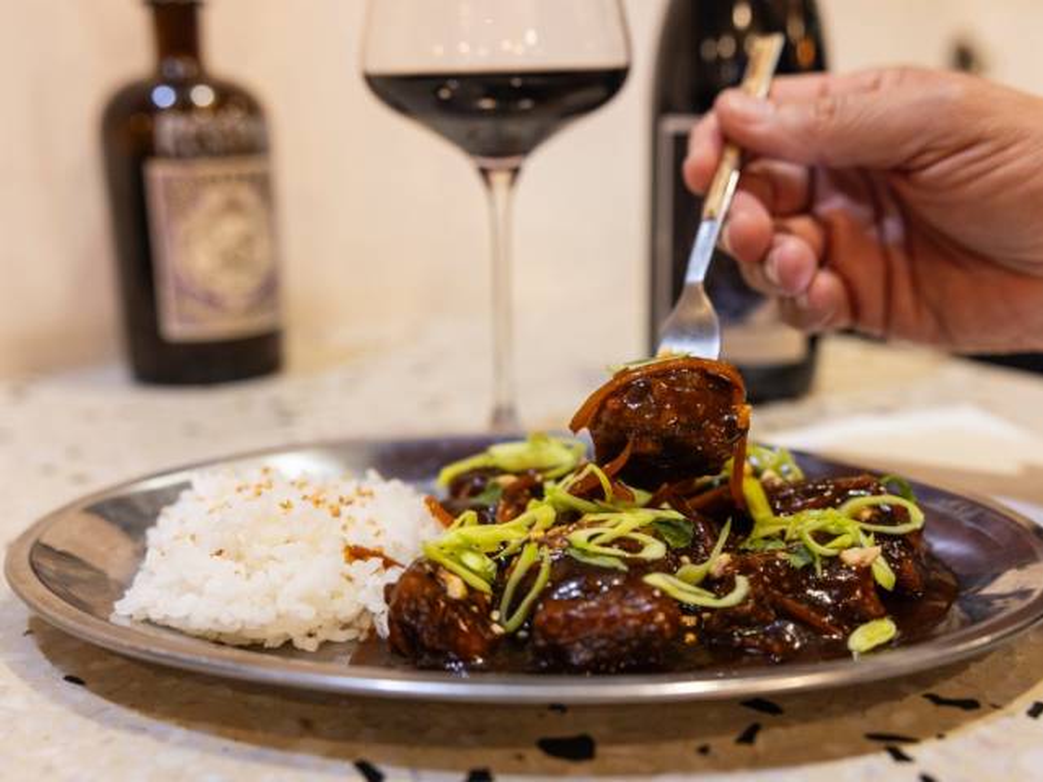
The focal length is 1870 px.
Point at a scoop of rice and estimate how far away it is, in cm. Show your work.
Location: (277, 556)
Opposite edges: (114, 605), (437, 530)
Span in pixels = √((437 - 114)² + (605 - 530)²) = 332 px
Actual span ≈ 8.5 cm
Depth = focal length · actual span / span in pixels = 1870 · 8.5 / 332 = 47.9 cm
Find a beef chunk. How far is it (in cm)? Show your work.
Location: (668, 419)
Opposite edges: (571, 427), (747, 408)
Span in pixels = √((747 - 571)² + (427 - 408)²) = 177 px
Actual span ≈ 4.6 cm
Depth = focal length · actual span / span in pixels = 1870 · 4.6 / 177 = 48.6 cm
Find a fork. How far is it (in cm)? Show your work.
Location: (693, 297)
Opposite edges: (680, 352), (768, 36)
Span in pixels = √((768 - 680)² + (352 - 36)²) = 328 px
Actual span ≈ 10.3 cm
Depth = focal length · actual span / span in pixels = 1870 · 10.3 / 328 = 58.7 cm
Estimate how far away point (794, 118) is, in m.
0.614
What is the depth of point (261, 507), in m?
0.494
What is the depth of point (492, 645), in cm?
44.7
